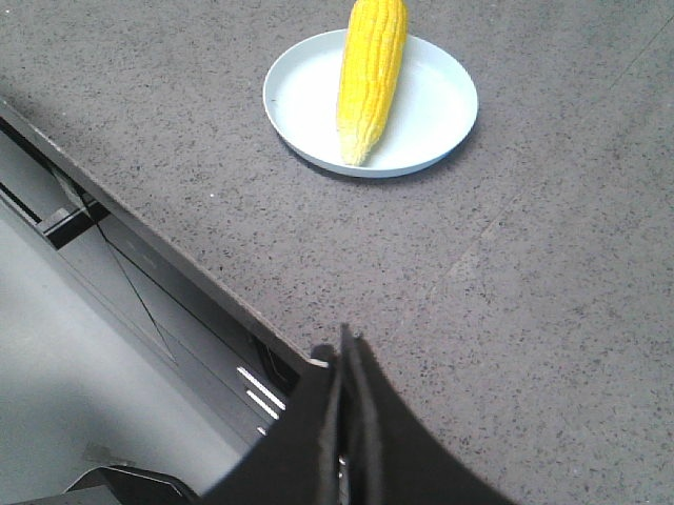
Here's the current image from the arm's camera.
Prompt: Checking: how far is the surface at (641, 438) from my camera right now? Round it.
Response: approximately 31 cm

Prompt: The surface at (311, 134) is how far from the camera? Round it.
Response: approximately 44 cm

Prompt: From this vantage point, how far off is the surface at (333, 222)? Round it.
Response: approximately 39 cm

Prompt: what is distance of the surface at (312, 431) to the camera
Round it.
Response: approximately 8 cm

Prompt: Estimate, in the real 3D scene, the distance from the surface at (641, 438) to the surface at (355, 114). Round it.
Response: approximately 29 cm

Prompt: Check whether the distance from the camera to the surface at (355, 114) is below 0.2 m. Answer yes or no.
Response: no

